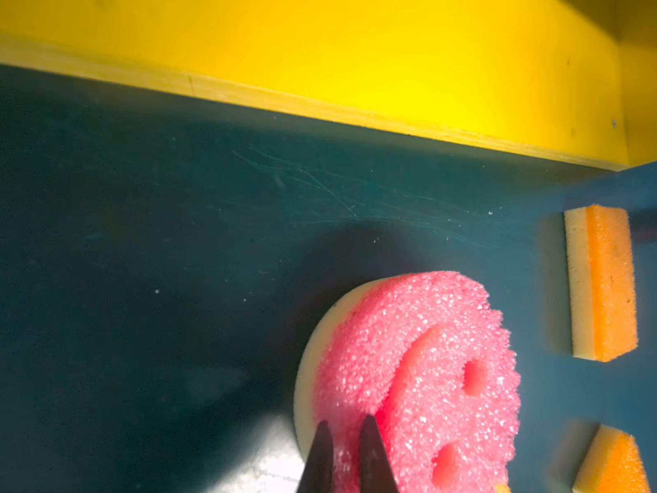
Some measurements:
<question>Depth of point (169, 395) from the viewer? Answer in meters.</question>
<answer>Around 0.093 m.</answer>
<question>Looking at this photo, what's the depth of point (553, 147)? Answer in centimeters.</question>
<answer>The camera is 19.7 cm from point (553, 147).</answer>
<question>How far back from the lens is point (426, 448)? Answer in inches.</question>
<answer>About 3.5 in from the camera.</answer>
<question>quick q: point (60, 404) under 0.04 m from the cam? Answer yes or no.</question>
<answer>No.</answer>
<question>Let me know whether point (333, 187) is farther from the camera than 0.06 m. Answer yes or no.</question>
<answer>Yes.</answer>
